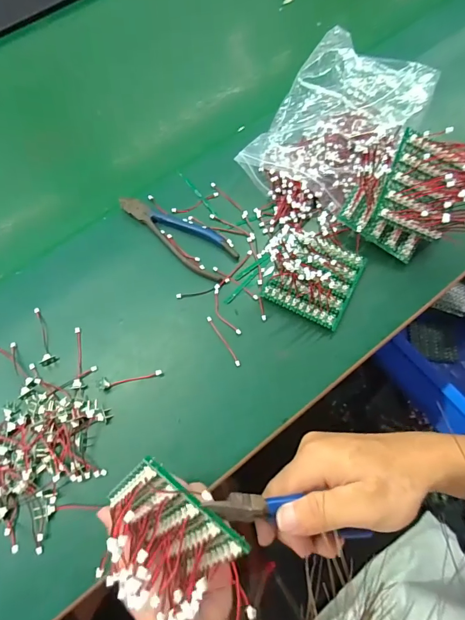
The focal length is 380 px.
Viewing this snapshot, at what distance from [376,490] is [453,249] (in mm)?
275

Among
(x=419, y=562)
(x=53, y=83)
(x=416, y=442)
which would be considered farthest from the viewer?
(x=53, y=83)

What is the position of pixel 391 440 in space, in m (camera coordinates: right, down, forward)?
(0.111, 0.091, 0.267)

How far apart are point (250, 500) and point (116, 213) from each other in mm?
333

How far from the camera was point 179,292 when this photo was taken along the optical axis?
1.303 ft

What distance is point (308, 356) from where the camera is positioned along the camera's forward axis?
37.4cm

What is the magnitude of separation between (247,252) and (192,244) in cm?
6.1

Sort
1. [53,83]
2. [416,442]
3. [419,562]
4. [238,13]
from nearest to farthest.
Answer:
[416,442] < [419,562] < [53,83] < [238,13]

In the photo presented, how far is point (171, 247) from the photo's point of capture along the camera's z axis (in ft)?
1.361

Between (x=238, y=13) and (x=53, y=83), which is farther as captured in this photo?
(x=238, y=13)

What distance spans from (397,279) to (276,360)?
15.7 centimetres

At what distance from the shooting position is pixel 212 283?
397 millimetres

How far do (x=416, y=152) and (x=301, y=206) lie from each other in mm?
120

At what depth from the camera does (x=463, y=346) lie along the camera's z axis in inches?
29.05

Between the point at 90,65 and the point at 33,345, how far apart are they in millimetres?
490

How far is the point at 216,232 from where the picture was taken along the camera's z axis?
419 mm

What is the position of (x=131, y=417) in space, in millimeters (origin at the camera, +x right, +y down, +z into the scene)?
(-96, 101, 361)

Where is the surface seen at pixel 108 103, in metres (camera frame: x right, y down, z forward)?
(-0.205, -0.341, 0.629)

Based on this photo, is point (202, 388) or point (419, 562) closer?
point (202, 388)

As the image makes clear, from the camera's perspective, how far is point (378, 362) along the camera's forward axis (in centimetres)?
71.2

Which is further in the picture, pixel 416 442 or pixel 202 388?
pixel 202 388

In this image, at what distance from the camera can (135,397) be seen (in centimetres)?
36.7

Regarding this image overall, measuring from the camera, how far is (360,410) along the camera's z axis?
72.0 centimetres
